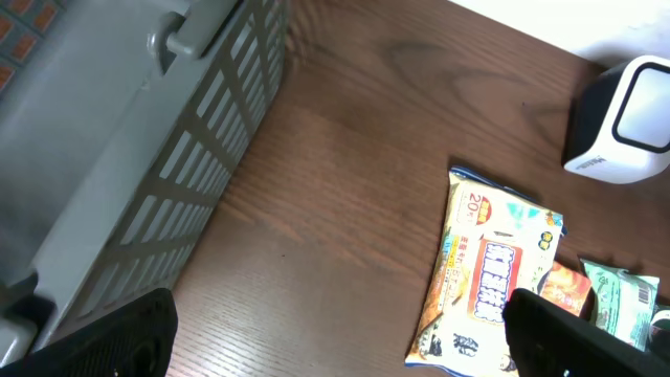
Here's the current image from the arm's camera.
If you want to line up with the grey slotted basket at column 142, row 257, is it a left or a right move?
Left.
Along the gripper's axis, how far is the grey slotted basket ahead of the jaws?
0.086 metres.
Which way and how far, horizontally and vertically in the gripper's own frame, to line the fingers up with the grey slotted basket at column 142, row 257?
0.111 metres to the left, 0.048 metres down.
